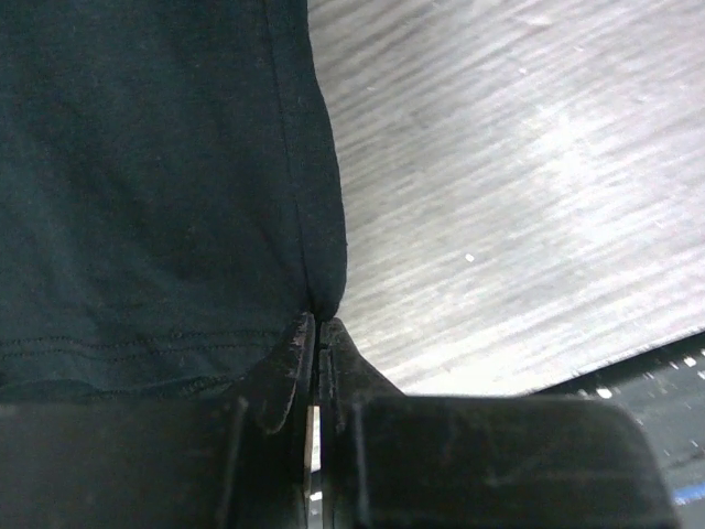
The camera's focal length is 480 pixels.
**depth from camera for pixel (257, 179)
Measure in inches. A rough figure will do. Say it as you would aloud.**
five inches

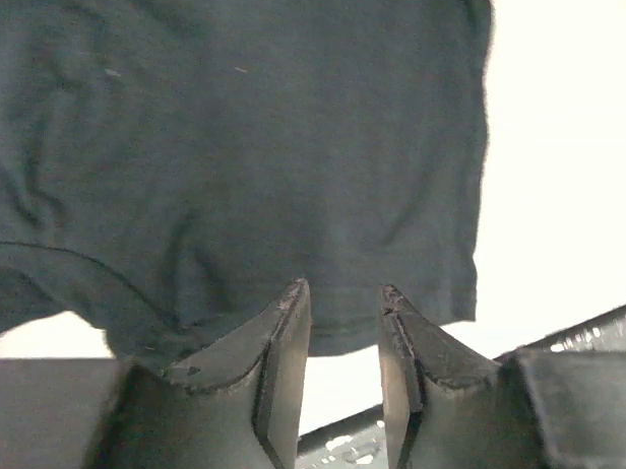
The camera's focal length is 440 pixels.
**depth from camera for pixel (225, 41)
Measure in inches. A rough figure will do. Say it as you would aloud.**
seven inches

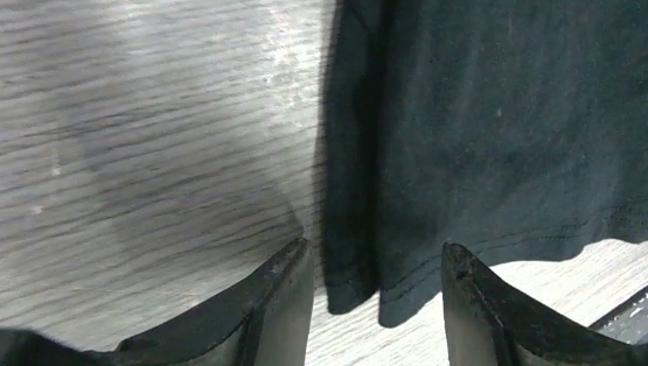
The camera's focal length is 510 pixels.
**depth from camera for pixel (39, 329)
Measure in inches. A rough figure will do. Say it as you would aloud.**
five inches

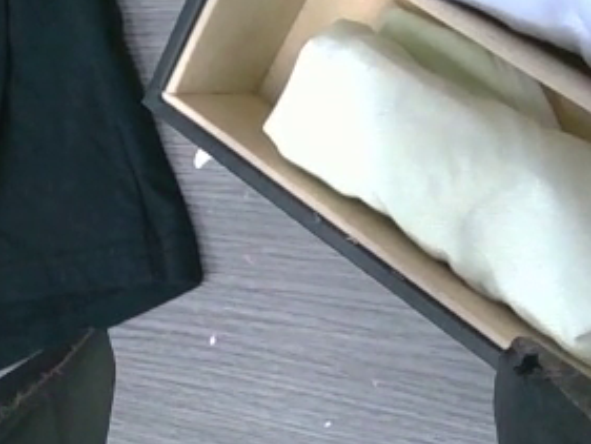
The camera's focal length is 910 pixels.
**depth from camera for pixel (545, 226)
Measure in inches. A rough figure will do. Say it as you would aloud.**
eight inches

